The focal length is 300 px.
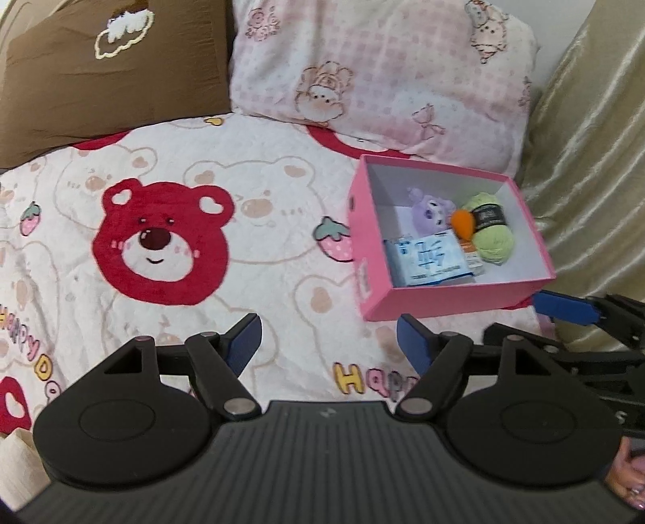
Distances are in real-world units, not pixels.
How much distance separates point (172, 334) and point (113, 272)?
0.428 ft

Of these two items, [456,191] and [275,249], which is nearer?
[275,249]

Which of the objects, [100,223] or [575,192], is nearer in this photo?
[100,223]

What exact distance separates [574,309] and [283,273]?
1.130 ft

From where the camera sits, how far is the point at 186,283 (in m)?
0.371

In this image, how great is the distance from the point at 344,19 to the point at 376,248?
41.4cm

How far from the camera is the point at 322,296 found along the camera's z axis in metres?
0.399

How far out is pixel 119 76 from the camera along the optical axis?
40.0 cm

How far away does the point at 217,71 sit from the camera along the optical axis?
478 millimetres

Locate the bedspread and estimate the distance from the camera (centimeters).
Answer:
(258, 278), 39.8 centimeters

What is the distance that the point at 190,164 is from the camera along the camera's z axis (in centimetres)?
46.9

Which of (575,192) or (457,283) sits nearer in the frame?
(457,283)

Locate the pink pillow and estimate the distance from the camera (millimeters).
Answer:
(375, 81), 499 millimeters

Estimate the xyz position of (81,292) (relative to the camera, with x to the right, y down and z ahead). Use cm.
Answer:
(-34.4, 6.2, 31.7)

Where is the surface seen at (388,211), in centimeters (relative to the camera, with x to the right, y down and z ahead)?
(10.4, -6.3, 49.7)

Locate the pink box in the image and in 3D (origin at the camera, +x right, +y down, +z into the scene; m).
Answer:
(456, 300), at (0.168, 0.068, 0.360)

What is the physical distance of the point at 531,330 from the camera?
0.416 meters

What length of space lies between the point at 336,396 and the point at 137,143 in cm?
54.9

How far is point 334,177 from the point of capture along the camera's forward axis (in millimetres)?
512

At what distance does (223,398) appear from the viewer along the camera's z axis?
0.063 meters
